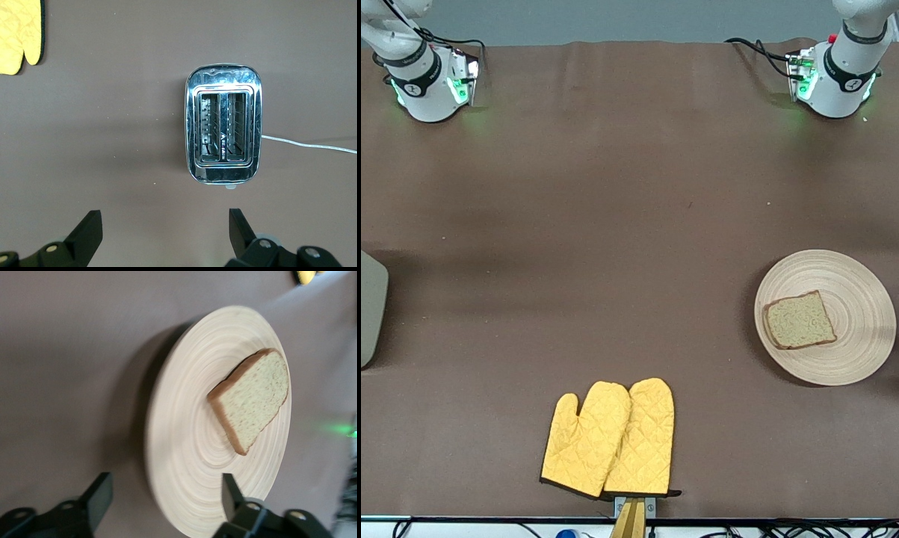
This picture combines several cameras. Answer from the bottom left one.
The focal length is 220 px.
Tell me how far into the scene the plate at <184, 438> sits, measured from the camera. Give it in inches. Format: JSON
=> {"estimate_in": 10.4}
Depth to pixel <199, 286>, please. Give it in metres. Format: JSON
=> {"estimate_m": 0.280}
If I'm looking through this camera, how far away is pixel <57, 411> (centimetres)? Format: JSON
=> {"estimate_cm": 18.4}
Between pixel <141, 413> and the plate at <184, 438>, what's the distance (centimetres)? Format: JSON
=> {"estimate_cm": 6.2}
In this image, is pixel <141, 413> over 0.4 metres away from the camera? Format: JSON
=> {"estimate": false}
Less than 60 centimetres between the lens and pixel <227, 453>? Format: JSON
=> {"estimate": true}
